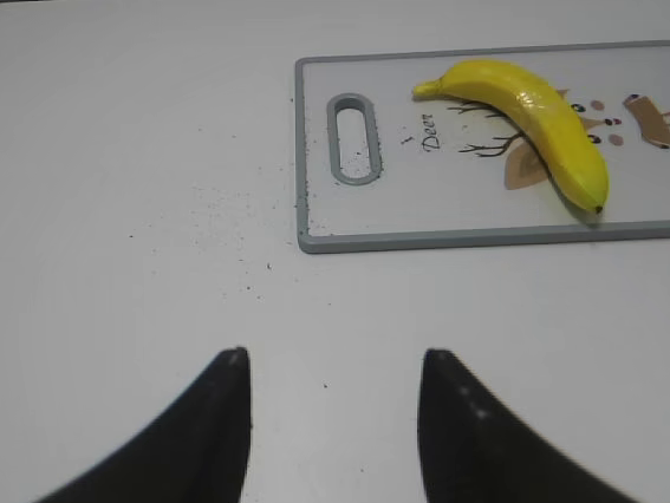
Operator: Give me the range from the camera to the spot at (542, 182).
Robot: The spot at (542, 182) sits about 43.8 centimetres away.
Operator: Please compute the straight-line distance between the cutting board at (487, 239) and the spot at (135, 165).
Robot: Best guess: 28.7 centimetres.
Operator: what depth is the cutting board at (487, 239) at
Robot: I'd estimate 41.1 centimetres.
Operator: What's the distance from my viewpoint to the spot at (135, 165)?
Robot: Roughly 47.7 centimetres.
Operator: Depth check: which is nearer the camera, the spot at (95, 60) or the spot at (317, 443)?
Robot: The spot at (317, 443) is closer.
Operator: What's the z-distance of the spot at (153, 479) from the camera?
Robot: Roughly 7.3 centimetres.
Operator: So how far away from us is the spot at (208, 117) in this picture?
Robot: 51.0 centimetres, roughly.
